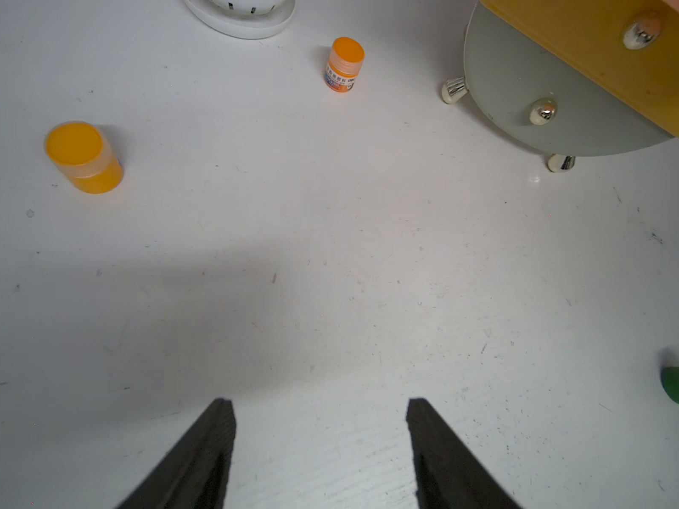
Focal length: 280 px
Compute the depth of the orange cans @ (81, 157) in camera coordinates.
[a] 9 cm
[b] 17 cm
b
which is nearer, the point at (629, 260) or the point at (659, 482)
[a] the point at (629, 260)
[b] the point at (659, 482)
b
Need depth of the point at (252, 401) from the camera.
[a] 19 cm
[b] 62 cm
[c] 34 cm
a
